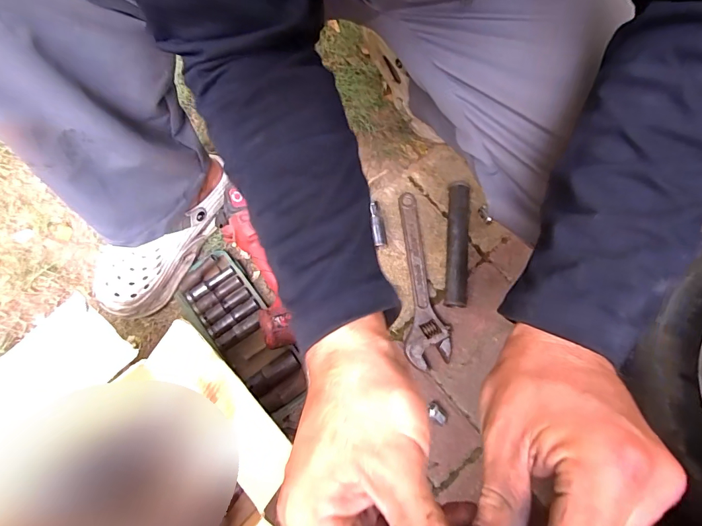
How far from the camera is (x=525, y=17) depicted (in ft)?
1.25

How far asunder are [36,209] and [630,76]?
79.9 centimetres

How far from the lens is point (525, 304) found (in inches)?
9.19

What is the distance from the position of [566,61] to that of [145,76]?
1.248 ft

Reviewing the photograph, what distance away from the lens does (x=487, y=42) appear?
39.2cm

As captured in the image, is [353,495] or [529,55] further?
[529,55]

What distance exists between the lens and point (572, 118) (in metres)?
0.36

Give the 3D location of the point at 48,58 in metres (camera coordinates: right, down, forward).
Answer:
(-0.214, -0.145, 0.275)

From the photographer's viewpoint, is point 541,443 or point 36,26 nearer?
point 541,443

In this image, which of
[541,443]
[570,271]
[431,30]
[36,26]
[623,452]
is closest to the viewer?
[623,452]

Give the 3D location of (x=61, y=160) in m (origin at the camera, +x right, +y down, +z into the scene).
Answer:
(-0.260, -0.093, 0.351)

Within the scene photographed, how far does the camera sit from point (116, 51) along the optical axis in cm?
29.6

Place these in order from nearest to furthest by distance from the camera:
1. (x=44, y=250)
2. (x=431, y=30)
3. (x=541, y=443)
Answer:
(x=541, y=443)
(x=431, y=30)
(x=44, y=250)

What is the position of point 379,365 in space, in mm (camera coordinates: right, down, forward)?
(14, 50, 192)

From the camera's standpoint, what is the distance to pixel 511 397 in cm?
20.0

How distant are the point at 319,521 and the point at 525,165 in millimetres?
368

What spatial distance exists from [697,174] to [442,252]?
434 mm

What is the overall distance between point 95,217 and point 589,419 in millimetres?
468

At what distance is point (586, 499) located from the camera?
0.16 m

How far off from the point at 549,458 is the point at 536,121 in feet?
1.04

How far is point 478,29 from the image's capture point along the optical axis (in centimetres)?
39.3

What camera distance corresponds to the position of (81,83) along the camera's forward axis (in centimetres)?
30.6

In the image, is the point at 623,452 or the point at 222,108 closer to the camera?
the point at 623,452
